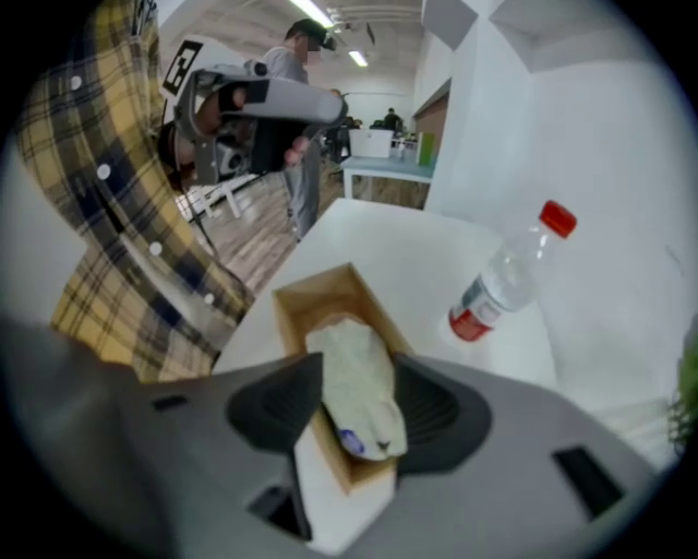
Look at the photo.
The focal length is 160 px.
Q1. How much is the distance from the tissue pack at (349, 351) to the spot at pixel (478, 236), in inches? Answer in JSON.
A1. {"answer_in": 20.0}

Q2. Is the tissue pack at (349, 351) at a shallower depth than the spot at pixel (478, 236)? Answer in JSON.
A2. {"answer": true}

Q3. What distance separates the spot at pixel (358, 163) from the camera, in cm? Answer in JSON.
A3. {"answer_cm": 103.8}

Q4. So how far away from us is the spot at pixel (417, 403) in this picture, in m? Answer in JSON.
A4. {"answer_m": 0.069}

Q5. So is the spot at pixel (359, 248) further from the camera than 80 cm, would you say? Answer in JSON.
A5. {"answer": false}

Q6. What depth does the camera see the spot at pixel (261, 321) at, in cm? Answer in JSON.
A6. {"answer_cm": 25.7}

